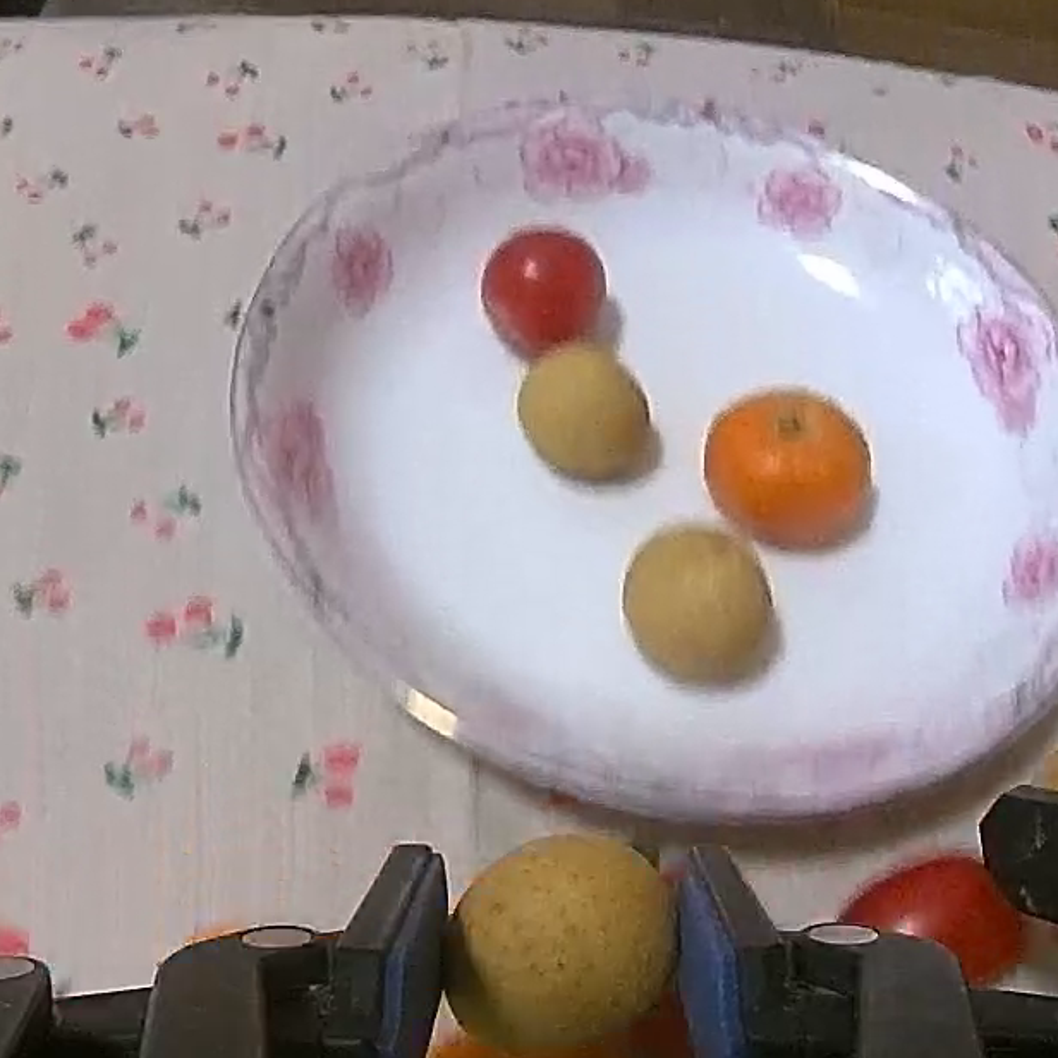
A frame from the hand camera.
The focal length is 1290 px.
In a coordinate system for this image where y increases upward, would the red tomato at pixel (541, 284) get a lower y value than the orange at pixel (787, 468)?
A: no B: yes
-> A: no
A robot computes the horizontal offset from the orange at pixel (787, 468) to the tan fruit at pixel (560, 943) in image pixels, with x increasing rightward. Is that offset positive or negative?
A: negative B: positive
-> A: negative
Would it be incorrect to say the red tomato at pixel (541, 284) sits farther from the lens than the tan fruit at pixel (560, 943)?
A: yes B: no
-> B: no
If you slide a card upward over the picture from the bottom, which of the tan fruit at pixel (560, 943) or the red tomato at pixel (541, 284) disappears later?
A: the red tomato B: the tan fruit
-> A: the red tomato
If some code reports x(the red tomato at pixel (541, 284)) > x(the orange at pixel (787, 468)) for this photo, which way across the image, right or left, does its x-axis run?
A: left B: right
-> A: left
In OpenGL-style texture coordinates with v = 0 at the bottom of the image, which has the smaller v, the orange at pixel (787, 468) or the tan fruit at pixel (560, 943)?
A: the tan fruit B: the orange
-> A: the tan fruit
